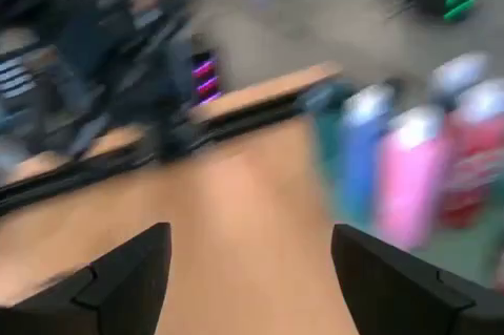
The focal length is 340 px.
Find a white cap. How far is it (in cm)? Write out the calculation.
Location: (368, 104)
Endpoints: (362, 90), (375, 117)
Size in pixels = √((375 - 362)² + (117 - 90)²) = 30 px
True size ≈ 3.1 cm
Distance = focal length · true size / size in pixels = 340 · 3.1 / 30 = 35.1 cm
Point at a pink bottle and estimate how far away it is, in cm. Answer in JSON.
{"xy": [416, 146], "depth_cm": 30.6}
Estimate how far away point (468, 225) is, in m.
0.387
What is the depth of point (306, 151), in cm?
57.5
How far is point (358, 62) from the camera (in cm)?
275.6
